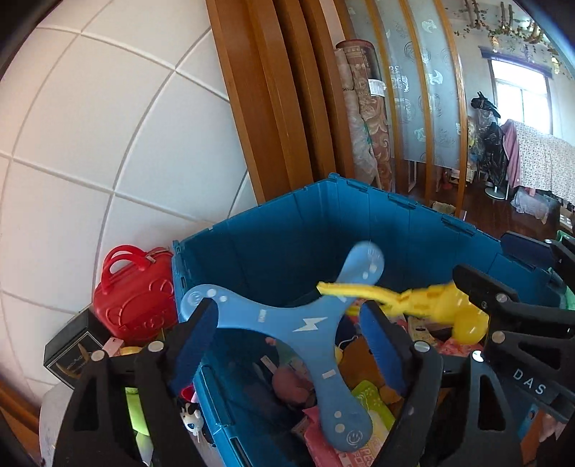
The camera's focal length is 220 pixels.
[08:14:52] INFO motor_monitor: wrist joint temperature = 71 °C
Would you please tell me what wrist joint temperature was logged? The logged wrist joint temperature was 71 °C.
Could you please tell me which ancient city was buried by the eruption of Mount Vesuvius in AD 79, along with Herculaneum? Pompeii
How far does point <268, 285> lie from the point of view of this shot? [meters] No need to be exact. 0.54 m
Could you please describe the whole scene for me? A black gripper reaches over an open dark blue bin holding a jumble of colourful items, with a light-blue three-armed piece and a blurry yellow object above them. A shiny red bag-like item and a black box sit to the left near a white padded surface. Behind the bin are wooden panels, rolled-up material and a bright window.
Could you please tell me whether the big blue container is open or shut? The big blue container is open at the top.
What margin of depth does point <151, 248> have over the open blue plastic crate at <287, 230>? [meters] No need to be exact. 0.10 m
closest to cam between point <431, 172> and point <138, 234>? point <138, 234>
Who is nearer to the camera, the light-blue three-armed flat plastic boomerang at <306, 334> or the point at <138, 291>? the light-blue three-armed flat plastic boomerang
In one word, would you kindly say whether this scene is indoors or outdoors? Indoors
